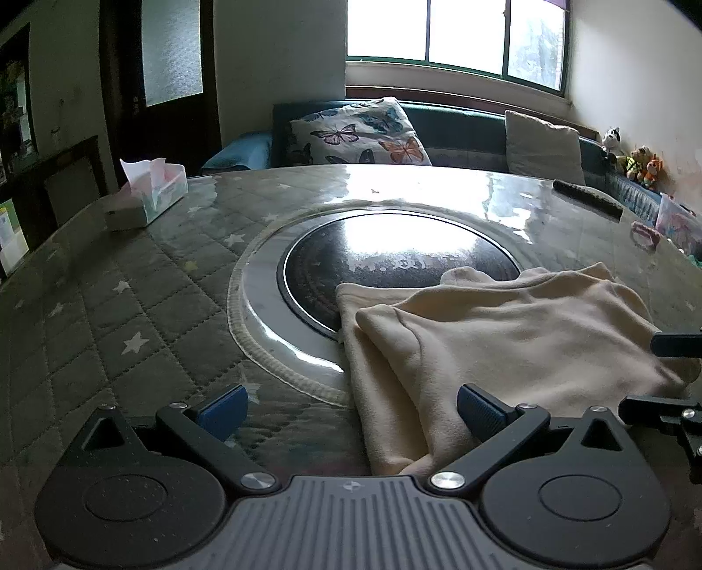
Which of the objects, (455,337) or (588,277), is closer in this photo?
(455,337)

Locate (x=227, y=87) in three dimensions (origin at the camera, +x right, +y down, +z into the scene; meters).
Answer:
(-0.735, -1.290, 1.487)

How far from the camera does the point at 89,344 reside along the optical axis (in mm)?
204

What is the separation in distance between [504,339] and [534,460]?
14.1 cm

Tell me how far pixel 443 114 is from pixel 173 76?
6.147ft

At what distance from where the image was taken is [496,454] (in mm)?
68

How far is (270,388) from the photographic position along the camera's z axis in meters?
0.186

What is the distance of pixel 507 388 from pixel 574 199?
548 millimetres

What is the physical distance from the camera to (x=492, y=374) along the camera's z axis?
17.2cm

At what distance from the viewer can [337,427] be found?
6.59 inches

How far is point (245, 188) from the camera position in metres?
0.463

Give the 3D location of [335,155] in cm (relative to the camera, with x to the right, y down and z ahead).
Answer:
(-8.0, -68.1, 134.6)

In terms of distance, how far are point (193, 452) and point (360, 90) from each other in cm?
230.3

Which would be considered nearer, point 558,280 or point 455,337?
point 455,337

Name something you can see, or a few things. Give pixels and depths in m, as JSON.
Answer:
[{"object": "round table", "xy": [110, 307], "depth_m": 0.240}, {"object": "cream garment", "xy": [505, 333], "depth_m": 0.194}, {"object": "tissue box", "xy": [149, 197], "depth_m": 0.353}, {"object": "butterfly cushion", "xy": [360, 136], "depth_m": 1.387}]

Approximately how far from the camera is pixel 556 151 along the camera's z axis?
5.077 ft

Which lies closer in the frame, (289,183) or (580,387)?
(580,387)

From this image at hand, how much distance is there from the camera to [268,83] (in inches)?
59.10
